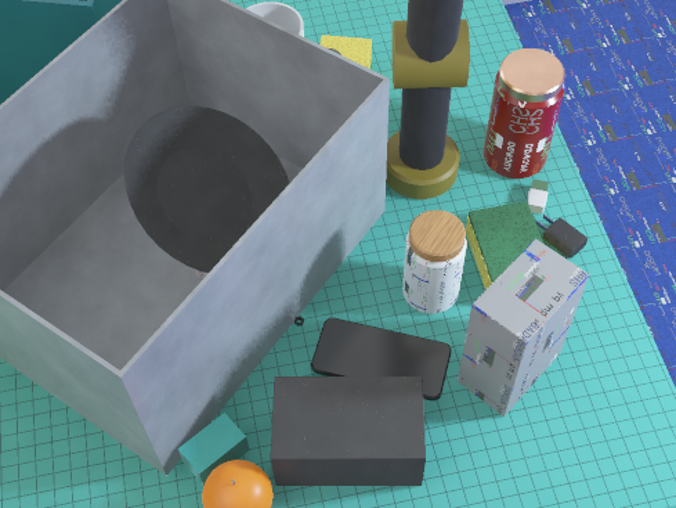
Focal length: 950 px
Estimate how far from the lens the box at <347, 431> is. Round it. 90 cm.
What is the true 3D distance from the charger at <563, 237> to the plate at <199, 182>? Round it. 41 cm.
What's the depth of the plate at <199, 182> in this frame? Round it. 102 cm.
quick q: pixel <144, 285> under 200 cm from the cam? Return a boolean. True
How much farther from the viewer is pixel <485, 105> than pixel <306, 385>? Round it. 30 cm.
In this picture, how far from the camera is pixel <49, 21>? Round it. 105 cm.
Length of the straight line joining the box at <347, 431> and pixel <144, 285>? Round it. 32 cm.
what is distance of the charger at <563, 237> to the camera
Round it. 109 cm.
